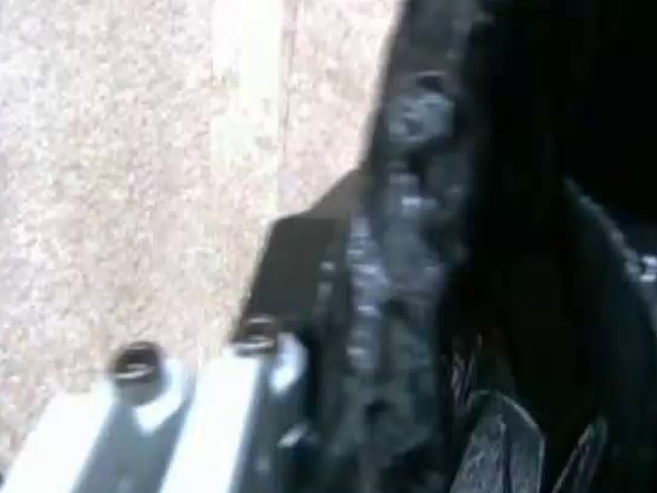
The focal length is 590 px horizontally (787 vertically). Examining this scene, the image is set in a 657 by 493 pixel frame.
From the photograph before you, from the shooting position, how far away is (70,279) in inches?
14.35

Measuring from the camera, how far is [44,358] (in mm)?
350

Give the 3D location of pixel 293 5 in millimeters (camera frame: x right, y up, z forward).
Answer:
(-23, 126, 416)

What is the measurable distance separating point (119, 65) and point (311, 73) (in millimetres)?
122

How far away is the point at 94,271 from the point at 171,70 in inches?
4.23

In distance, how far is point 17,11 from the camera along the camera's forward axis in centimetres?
40.8

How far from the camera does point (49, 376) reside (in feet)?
1.14

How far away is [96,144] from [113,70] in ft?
0.13

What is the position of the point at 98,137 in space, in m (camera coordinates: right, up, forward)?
(-0.139, 0.051, 0.388)

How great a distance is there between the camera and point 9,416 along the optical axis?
1.119ft

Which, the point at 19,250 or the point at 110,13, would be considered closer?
the point at 19,250

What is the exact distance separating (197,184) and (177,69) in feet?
0.21

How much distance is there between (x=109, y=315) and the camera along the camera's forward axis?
0.36 m

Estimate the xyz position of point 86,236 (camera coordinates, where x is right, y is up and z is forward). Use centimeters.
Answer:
(-13.9, 0.5, 37.2)

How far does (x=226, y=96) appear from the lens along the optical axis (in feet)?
1.30

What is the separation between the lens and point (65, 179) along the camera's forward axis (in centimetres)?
38.1

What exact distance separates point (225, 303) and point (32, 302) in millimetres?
105

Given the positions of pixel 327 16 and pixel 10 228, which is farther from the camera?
pixel 327 16

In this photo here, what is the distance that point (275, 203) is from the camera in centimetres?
38.0

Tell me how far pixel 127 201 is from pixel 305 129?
0.11 metres
